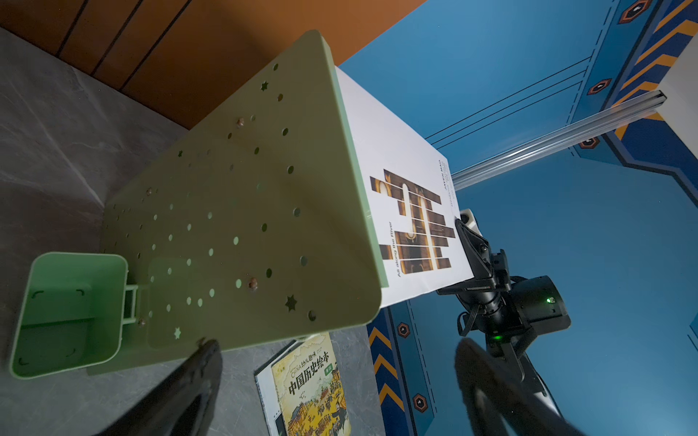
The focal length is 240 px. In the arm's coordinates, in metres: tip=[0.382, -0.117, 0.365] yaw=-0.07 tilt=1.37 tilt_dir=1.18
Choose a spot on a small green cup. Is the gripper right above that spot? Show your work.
Small green cup: at (71, 313)
Where the gripper would land: (38, 407)
Gap right in the image ≈ -0.023 m, ignoring height (the point only appears right of the landing spot because of the viewpoint)
Gap up in the image ≈ 0.076 m
Image right, in the arm's axes = (cos(yaw), sin(yaw)) = (cos(-0.07), sin(-0.07)) = (0.998, -0.070)
Image up, in the arm's axes = (-sin(yaw), cos(yaw)) = (0.070, 0.998)
Move = gap right × image right + gap up × image up = -0.023 × (0.998, -0.070) + 0.076 × (0.070, 0.998) = (-0.018, 0.077) m
Goal = tip + move = (0.382, -0.117) + (-0.018, 0.077) = (0.364, -0.040) m
Distance to move = √((-0.018)² + 0.077²) = 0.079 m
Lined up (within 0.02 m)? 0.079 ≥ 0.02, so no
